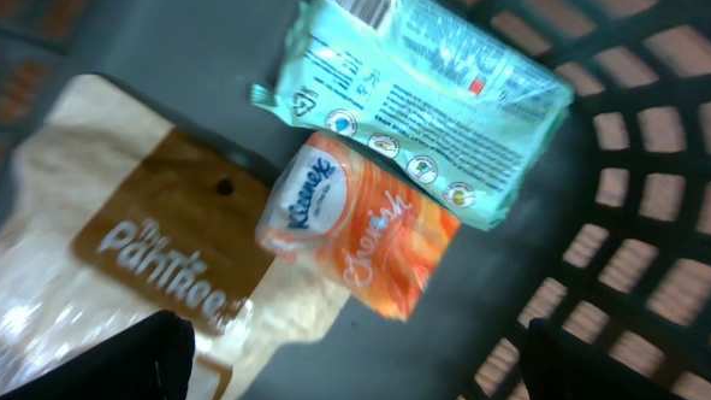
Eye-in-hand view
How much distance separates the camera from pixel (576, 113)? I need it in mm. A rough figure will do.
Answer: 171 millimeters
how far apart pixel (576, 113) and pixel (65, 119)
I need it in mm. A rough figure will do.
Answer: 217 millimeters
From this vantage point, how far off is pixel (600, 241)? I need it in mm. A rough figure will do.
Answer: 163 millimeters
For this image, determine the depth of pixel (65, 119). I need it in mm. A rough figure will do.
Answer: 158 millimeters
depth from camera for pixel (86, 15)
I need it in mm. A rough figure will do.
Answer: 147 millimeters
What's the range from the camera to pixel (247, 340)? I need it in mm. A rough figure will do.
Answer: 166 millimeters
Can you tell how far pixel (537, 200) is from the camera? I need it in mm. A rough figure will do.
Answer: 188 millimeters
